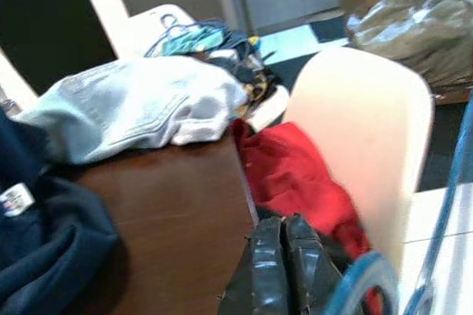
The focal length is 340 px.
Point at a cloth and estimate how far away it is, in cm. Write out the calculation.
Position in the image: (140, 103)
Endpoints: (31, 124), (241, 87)
Span in the image = √((241 − 31)² + (124 − 87)²) = 213 px
Physical span ≈ 20.5 cm
Depth = focal length × physical span / span in the image = 340 × 20.5 / 213 = 32.7 cm
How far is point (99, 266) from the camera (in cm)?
21.0
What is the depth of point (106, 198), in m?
0.278
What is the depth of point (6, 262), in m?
0.172
